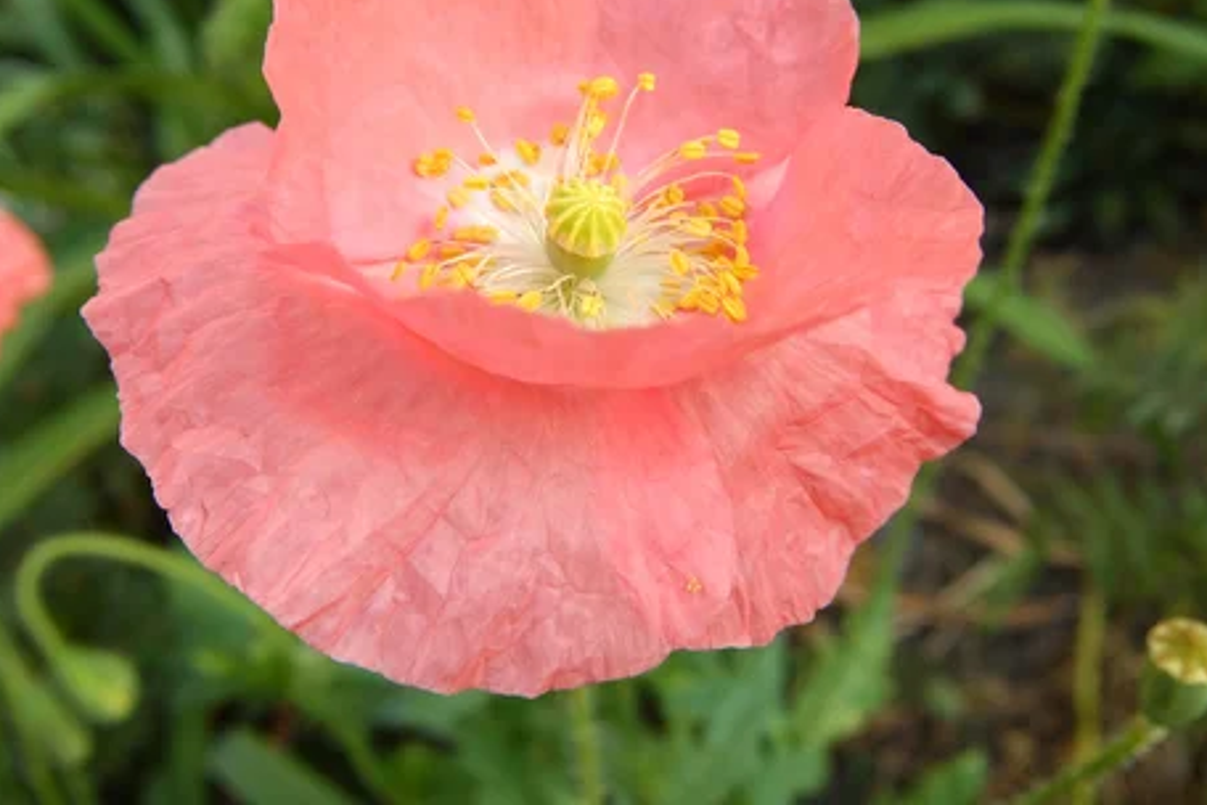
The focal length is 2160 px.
How far from the camera would you say the flower center at x=591, y=221 is? Measure in millimetres.
=> The flower center at x=591, y=221 sits about 189 mm away.
How far from the camera would you say the pink petal at x=493, y=462 is? Measure in millimetres.
=> The pink petal at x=493, y=462 sits about 166 mm away.
How far from the camera would you say point x=782, y=101 is? Measure in millimetres.
=> Point x=782, y=101 sits about 184 mm away.
How far from the camera would you say point x=872, y=462 is? Measure in millimetres.
=> Point x=872, y=462 sits about 167 mm away.
How far from the camera would you say point x=456, y=14 is? Measure in millimetres.
=> Point x=456, y=14 sits about 185 mm away.
How far from the camera would you say point x=525, y=128 is? Measure in millimetres.
=> Point x=525, y=128 sits about 197 mm away.
How far apart are point x=456, y=14 and the flower center at x=591, y=221 in real space, point to point? Measure in millimetres.
=> They're about 21 mm apart.
